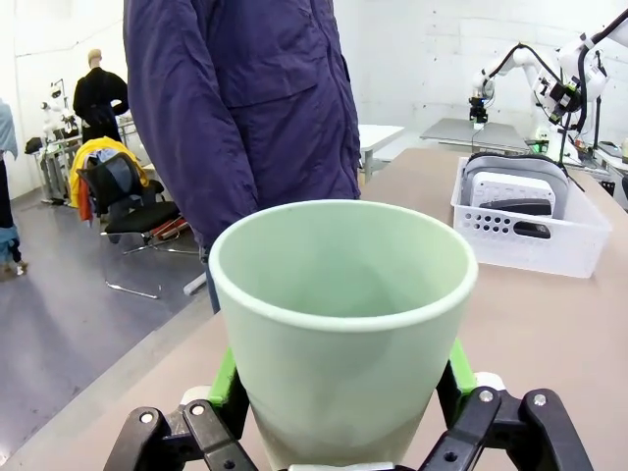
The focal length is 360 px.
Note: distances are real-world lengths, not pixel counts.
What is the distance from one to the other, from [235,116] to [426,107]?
10.530ft

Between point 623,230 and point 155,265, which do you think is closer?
point 623,230

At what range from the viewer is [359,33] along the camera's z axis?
3163 millimetres

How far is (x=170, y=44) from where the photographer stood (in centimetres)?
38.5

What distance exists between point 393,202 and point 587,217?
13.11 inches

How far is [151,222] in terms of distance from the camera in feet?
6.686

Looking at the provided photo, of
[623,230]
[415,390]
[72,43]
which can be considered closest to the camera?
[415,390]

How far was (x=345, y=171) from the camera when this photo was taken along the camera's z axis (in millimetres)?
611

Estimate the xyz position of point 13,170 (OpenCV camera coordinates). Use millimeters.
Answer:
(-5006, -1183, 4277)

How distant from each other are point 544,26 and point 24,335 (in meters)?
4.809

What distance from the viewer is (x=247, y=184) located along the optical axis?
1.586 ft

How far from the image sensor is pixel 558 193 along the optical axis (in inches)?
19.44

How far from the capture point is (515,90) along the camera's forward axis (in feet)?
8.759

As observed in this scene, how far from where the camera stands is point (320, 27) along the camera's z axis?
1.706 feet

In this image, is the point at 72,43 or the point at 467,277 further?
the point at 72,43

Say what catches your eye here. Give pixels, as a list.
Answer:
- cup (344,324)

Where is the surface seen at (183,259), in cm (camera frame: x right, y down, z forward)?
(-99.9, 13.5, 256.1)

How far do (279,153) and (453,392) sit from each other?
0.461 meters
